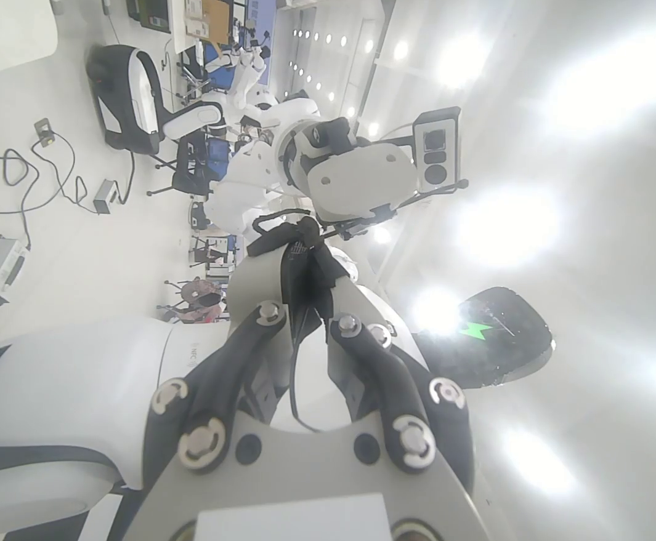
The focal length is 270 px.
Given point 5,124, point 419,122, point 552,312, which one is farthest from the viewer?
point 552,312

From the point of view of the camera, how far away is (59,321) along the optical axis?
1565mm

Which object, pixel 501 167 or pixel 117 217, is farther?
pixel 501 167

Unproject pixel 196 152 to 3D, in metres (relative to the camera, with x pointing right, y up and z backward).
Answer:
(-1.470, 1.330, -2.898)

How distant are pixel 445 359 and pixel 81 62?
244.0 centimetres

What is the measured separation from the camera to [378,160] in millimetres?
148

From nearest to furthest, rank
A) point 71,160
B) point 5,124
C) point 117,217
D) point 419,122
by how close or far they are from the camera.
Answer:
point 419,122 → point 5,124 → point 71,160 → point 117,217

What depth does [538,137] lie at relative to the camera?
344.4cm

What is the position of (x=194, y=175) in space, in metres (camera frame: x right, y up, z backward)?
(-1.548, 1.106, -3.010)

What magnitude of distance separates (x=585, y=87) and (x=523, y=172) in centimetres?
99.7

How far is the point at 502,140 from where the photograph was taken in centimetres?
375.9

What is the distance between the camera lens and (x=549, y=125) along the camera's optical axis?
11.018 ft

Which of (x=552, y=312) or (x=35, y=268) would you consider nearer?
(x=35, y=268)

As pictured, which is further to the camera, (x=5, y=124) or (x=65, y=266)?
(x=65, y=266)

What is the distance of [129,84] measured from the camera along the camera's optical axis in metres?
1.620

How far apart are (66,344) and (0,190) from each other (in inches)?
51.08

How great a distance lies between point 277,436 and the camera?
0.222 ft

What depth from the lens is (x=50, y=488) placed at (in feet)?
1.018

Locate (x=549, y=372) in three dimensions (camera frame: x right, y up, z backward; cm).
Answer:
(256.1, -115.4, -342.2)

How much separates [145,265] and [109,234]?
0.989 meters

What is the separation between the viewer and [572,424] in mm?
3254

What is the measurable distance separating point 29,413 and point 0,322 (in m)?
1.355

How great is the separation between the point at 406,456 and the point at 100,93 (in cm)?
251.2
